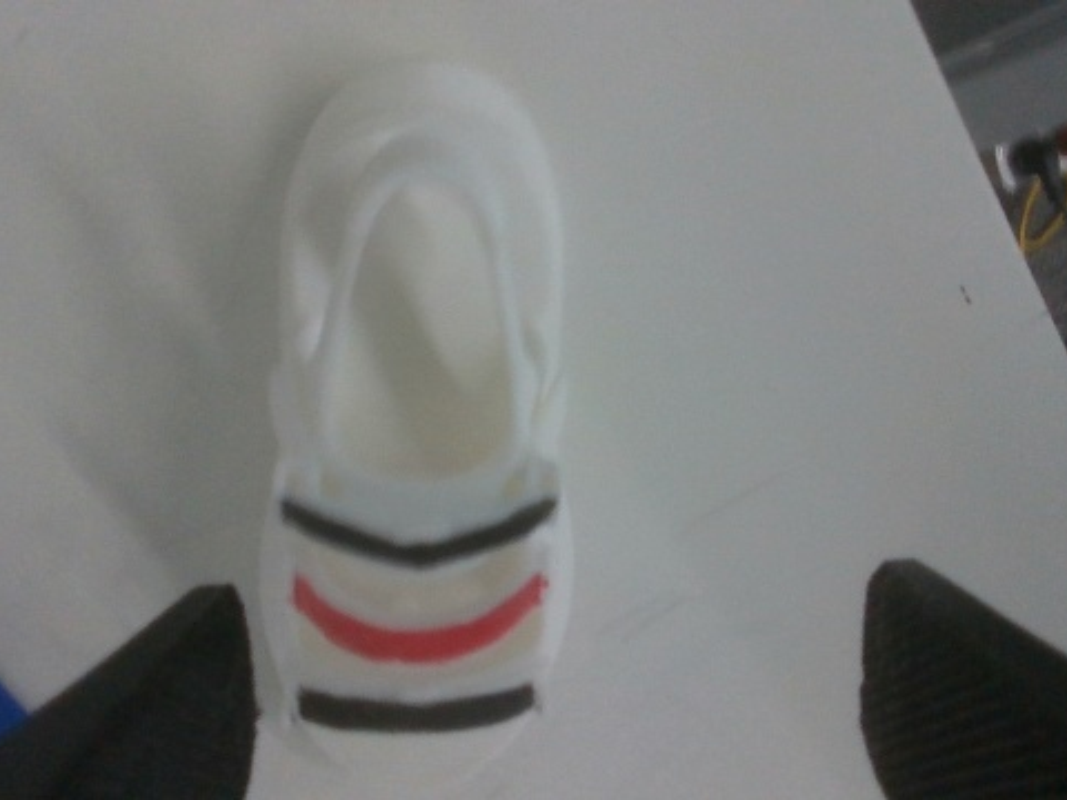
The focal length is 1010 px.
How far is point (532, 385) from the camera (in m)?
0.19
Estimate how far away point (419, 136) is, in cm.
17.6
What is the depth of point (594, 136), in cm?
18.1
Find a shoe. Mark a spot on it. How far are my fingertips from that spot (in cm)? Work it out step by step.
Where the fingertips would meet: pixel (564, 662), depth ≈ 11.9 cm
Shoe: pixel (416, 423), depth ≈ 18.4 cm
Ahead = object depth − fingertip depth = 18.4 − 11.9 = 6.5 cm
Right of the fingertips ≈ -2.5 cm
Down from the fingertips ≈ -2.7 cm
Total distance = √(ahead² + right² + down²) = √(6.5² + (-2.5)² + (-2.7)²) = 7.5 cm
